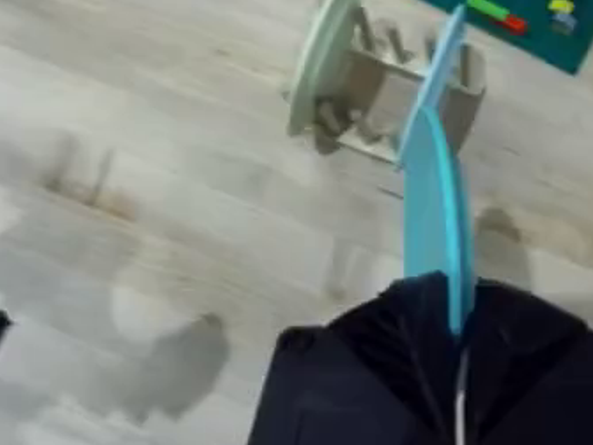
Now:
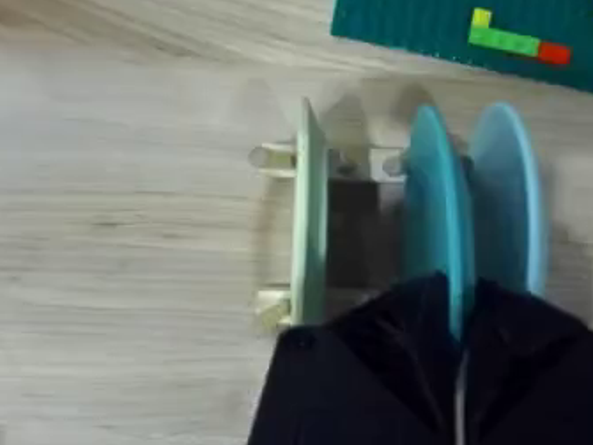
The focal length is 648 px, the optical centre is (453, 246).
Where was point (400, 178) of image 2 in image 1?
[404, 71]
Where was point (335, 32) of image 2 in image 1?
out of view
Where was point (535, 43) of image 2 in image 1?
[505, 13]
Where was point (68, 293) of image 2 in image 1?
[181, 85]
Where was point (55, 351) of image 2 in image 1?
[160, 117]
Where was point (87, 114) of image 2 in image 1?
out of view
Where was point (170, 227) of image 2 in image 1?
[255, 65]
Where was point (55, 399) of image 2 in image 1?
[147, 146]
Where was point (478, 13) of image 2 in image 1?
out of view
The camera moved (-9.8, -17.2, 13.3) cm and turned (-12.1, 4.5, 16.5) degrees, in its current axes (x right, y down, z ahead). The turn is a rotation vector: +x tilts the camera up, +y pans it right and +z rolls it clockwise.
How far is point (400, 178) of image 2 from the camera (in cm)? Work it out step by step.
In image 1: (404, 71)
Lens distortion: small
With the camera's turn undone = (404, 71) rotated by (12.1, -4.5, -16.5) degrees = (273, -57)
Disparity in y = -57 - 178 = -235 px
Pixels from centre = -57 - 246 = -303 px
Depth = (focal length * move down - pixels from centre * move ahead) / disparity = (648 * (-17.2) - (-303) * 13.3) / (-235) = (-11145.6 - (-4029.9)) / (-235) = -7115.7 / (-235) = 30.3 cm
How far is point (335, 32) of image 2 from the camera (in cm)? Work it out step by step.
In image 1: out of view, so can't triangulate
Depth: about 30.5 cm
